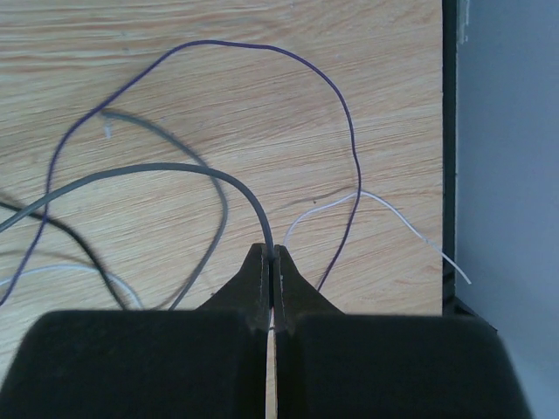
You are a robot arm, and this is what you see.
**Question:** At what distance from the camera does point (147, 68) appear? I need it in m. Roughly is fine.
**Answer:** 0.17 meters.

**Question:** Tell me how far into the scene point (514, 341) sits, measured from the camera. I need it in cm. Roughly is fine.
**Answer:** 37 centimeters.

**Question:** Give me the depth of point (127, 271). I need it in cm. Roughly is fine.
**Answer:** 20 centimeters.

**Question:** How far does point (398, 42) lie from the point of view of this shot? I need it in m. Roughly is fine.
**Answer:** 0.23 meters.

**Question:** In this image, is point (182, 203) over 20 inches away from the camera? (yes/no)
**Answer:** No.

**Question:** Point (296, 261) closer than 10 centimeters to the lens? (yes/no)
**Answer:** No.

